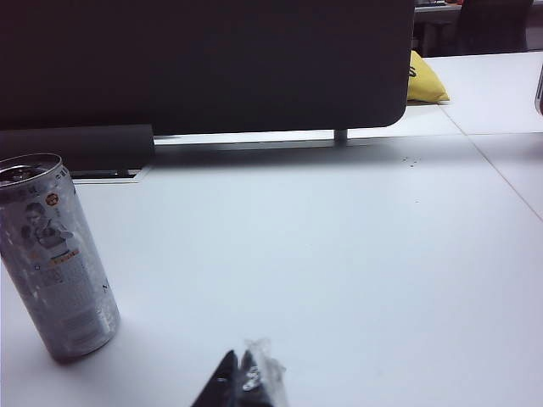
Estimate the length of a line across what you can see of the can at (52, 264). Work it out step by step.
Real size ≈ 15.2 cm
Edge pixels: (14, 158), (85, 355)
Size in the image = sqrt((85 - 14)^2 + (355 - 158)^2) = 209 px
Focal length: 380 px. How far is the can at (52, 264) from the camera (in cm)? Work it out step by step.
Depth = focal length * real size / size in the image = 380 * 15.2 / 209 = 27.6 cm
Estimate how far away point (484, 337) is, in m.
0.28
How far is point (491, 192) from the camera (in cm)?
46.7
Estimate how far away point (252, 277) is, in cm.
36.0
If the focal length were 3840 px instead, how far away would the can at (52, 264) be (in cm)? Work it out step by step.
Depth = focal length * real size / size in the image = 3840 * 15.2 / 209 = 279.3 cm
